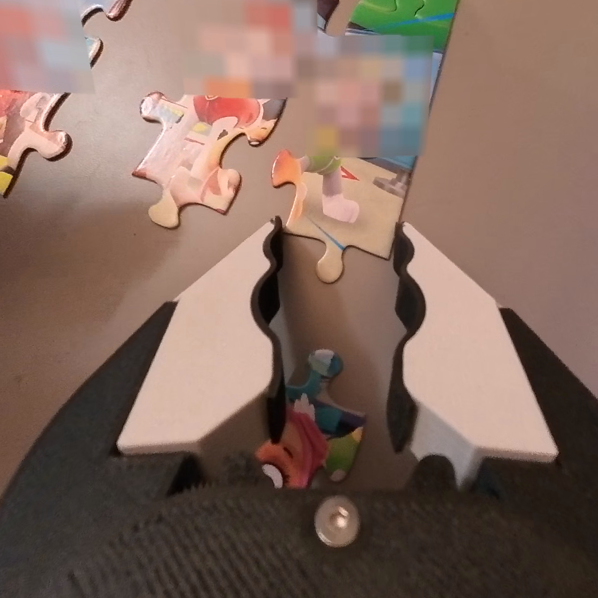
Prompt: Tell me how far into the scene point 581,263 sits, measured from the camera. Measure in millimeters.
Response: 140 millimeters

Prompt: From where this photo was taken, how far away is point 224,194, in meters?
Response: 0.160 meters

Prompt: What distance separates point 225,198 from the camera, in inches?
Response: 6.3 inches

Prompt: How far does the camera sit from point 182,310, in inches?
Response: 3.7 inches

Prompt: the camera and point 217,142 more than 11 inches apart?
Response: No

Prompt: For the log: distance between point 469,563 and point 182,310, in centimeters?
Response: 7.3 centimeters

